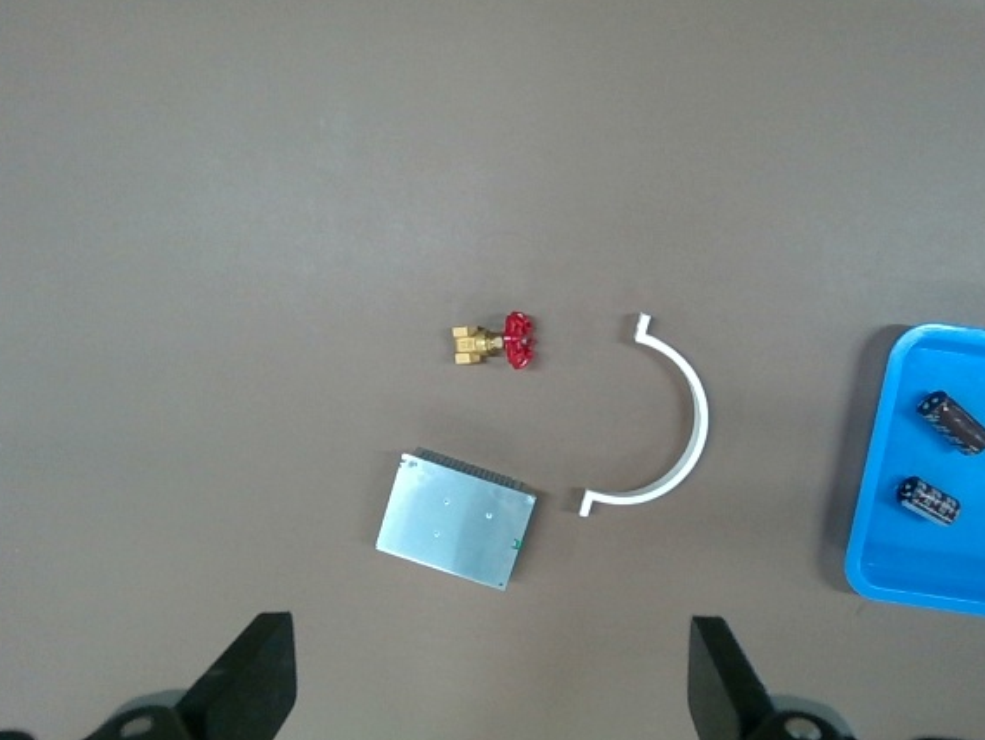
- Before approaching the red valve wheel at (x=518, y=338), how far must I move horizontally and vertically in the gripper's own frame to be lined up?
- The gripper should go 0.004 m to the left and 0.077 m up.
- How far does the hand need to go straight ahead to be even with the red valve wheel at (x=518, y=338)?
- Roughly 0.443 m ahead of the tips.
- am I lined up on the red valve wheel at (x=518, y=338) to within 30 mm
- No.
